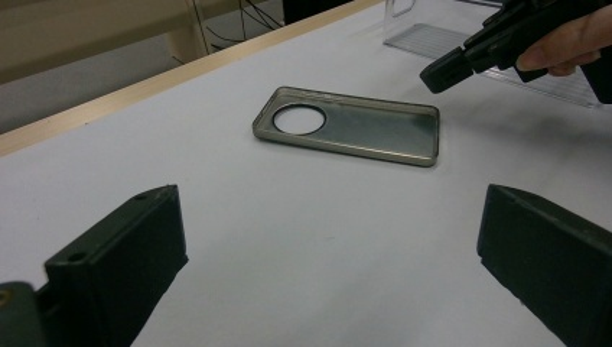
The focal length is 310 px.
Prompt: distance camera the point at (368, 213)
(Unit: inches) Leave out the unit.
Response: 9.0

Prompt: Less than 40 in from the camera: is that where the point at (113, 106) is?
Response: Yep

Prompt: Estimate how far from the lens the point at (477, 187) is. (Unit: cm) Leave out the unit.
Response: 24.2

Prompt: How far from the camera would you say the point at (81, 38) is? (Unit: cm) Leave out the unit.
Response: 130.4

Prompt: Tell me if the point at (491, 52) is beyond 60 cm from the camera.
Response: Nope

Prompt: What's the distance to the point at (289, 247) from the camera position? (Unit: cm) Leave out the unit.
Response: 21.2

